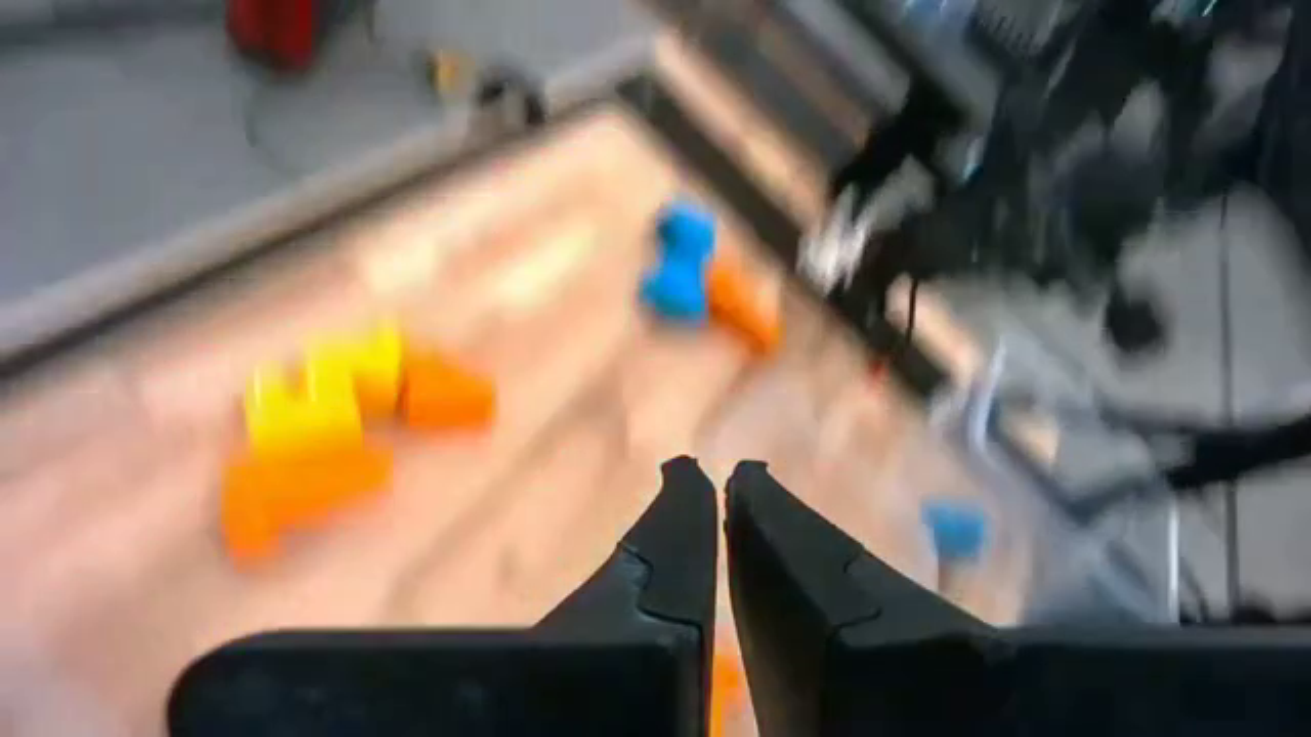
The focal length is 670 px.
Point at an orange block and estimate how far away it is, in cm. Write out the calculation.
Pixel: (734, 306)
Edges: (709, 272), (773, 351)
Size in pixels = sqrt((773 - 709)^2 + (351 - 272)^2) = 102 px
True size ≈ 10.6 cm
Distance = focal length * true size / size in pixels = 670 * 10.6 / 102 = 69.6 cm
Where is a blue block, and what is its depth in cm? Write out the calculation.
Pixel: (957, 523)
Edges: (931, 532), (988, 532)
Size in pixels = 988 - 931 = 57 px
True size ≈ 5.6 cm
Distance = focal length * true size / size in pixels = 670 * 5.6 / 57 = 65.8 cm
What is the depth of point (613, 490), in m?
0.542
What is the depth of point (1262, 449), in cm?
60.9
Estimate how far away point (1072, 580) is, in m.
0.752
